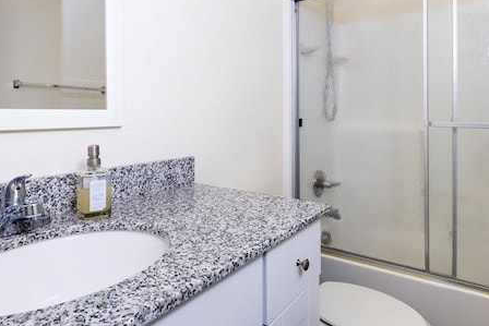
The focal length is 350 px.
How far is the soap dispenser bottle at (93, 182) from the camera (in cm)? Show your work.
Edge pixels: (93, 144), (93, 218)
Physical size ≈ 17.0 cm
Apparent size = 218 - 144 = 74 px
Depth = focal length · physical size / apparent size = 350 · 17.0 / 74 = 80.4 cm
